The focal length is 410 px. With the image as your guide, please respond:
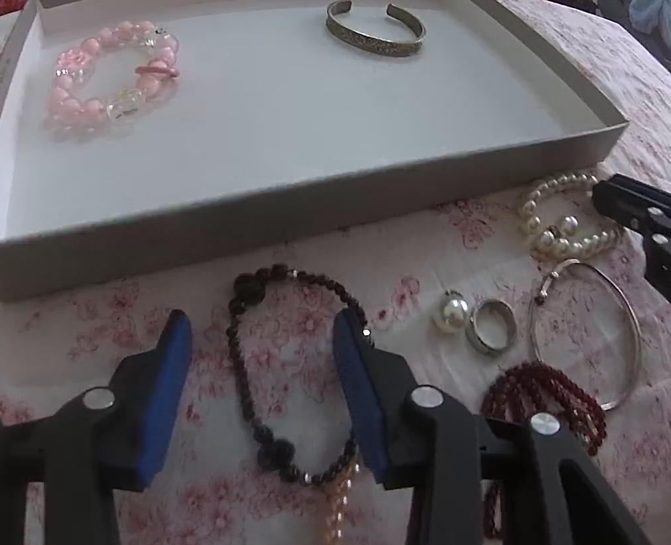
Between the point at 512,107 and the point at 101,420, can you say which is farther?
the point at 512,107

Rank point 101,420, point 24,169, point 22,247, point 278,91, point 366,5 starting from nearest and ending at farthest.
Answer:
point 101,420, point 22,247, point 24,169, point 278,91, point 366,5

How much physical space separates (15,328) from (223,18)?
0.712ft

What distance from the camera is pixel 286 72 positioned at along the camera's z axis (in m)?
0.196

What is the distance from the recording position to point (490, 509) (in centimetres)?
11.1

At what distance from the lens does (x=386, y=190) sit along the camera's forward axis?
138mm

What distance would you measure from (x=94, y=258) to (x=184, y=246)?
29mm

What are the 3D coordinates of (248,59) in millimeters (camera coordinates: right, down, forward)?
(-44, -115, 197)

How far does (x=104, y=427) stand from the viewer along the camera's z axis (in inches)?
2.67

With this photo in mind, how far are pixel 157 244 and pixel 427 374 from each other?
3.80 inches

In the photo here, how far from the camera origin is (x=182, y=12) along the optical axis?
0.212 m

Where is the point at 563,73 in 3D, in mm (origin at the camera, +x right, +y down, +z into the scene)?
(160, -124, 220)

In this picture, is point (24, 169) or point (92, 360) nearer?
point (92, 360)

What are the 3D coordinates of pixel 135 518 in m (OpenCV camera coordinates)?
(-0.053, 0.074, 0.093)

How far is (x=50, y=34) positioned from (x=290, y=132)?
0.182 metres

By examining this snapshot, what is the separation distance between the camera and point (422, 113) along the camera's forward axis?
0.200 m

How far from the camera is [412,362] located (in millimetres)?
134

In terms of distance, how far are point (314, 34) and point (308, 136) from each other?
0.316ft

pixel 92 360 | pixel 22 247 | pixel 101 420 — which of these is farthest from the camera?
pixel 92 360

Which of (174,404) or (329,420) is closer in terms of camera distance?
(174,404)

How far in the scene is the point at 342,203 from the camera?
0.442ft

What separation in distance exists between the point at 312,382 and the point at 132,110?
139mm

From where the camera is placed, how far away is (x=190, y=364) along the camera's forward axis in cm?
12.0
